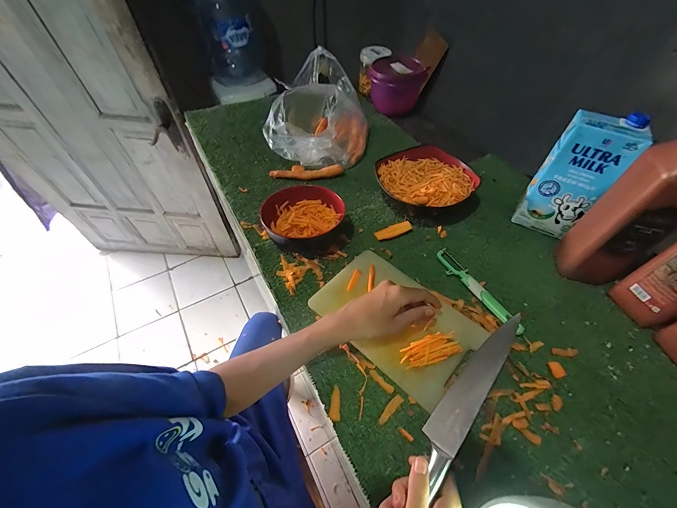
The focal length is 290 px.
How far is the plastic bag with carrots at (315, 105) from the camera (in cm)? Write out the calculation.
Opposite edges: (316, 47), (315, 167)
Real size ≈ 27.8 cm
Size in pixels = √((316 - 315)² + (167 - 47)²) = 120 px
Depth = focal length · real size / size in pixels = 290 · 27.8 / 120 = 67.2 cm
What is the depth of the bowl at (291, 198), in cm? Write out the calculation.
Opposite edges: (259, 214), (345, 214)
Real size ≈ 15.9 cm
Size in pixels = 345 - 259 = 86 px
Depth = focal length · real size / size in pixels = 290 · 15.9 / 86 = 53.6 cm
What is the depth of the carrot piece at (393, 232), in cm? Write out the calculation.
Opposite edges: (376, 238), (411, 224)
Real size ≈ 7.2 cm
Size in pixels = √((411 - 376)² + (238 - 224)²) = 38 px
Depth = focal length · real size / size in pixels = 290 · 7.2 / 38 = 54.9 cm
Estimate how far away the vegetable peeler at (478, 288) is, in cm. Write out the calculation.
Opposite edges: (437, 252), (520, 335)
Real size ≈ 18.8 cm
Size in pixels = √((520 - 437)² + (335 - 252)²) = 117 px
Depth = focal length · real size / size in pixels = 290 · 18.8 / 117 = 46.6 cm
